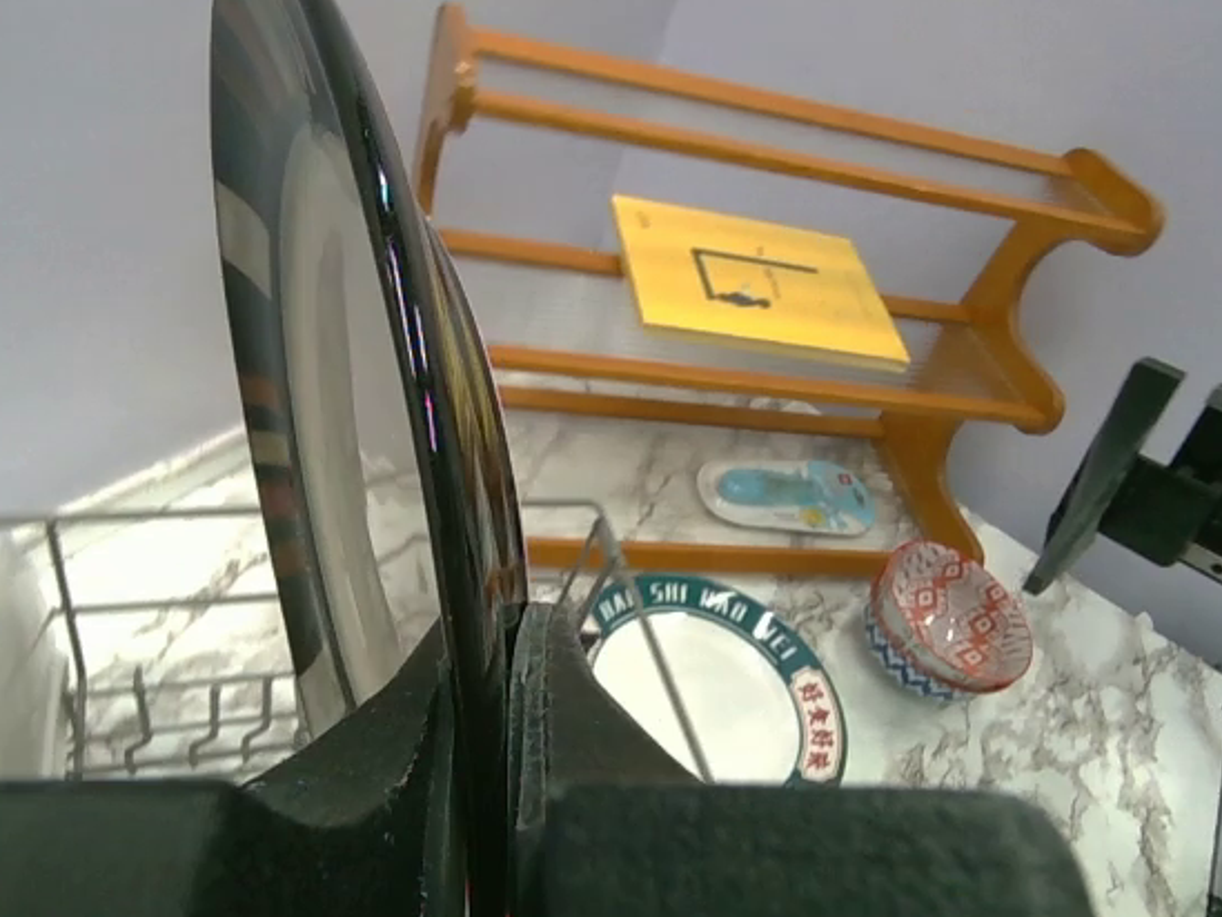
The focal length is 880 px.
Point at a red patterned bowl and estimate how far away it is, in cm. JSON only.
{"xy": [940, 606], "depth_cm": 66.2}
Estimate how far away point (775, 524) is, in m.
0.73
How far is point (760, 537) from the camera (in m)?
0.72
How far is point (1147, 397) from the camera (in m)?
0.41
